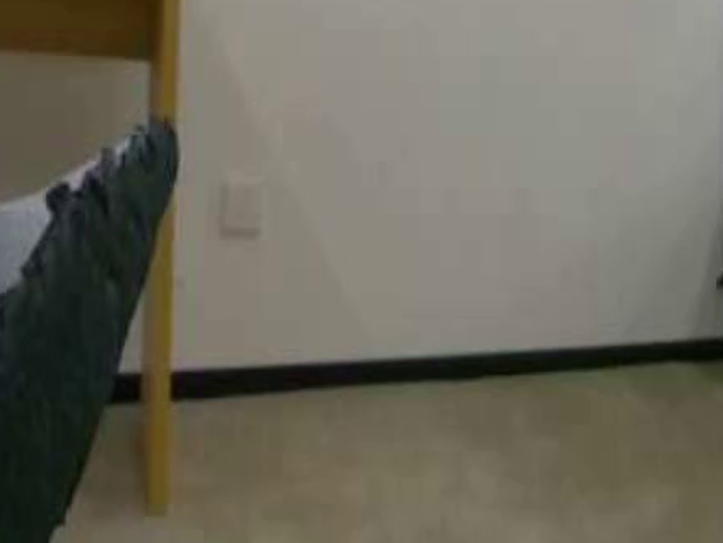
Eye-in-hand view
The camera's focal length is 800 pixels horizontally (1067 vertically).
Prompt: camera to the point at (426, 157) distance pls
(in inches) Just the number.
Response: 76.4

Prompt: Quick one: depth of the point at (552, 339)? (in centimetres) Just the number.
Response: 209.6

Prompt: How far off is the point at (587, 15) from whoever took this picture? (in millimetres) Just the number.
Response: 2012

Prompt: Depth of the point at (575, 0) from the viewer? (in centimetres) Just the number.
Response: 199.8

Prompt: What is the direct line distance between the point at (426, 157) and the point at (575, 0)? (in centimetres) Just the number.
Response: 51.0

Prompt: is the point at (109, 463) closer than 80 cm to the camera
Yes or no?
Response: No

